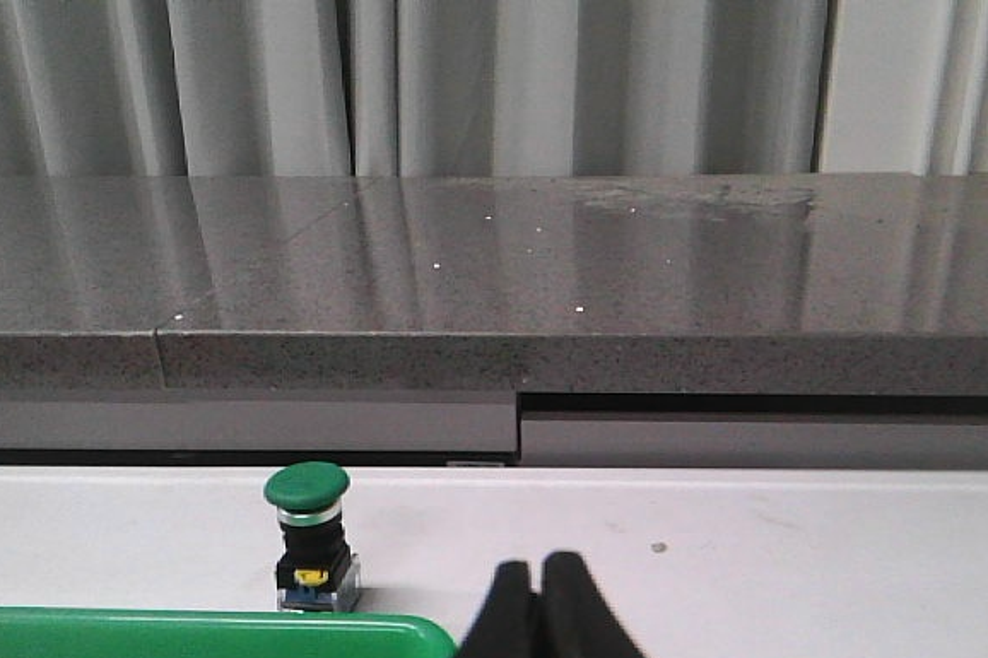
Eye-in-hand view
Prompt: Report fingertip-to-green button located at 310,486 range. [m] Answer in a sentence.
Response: The distance from the fingertips to the green button located at 310,486 is 0.294 m.

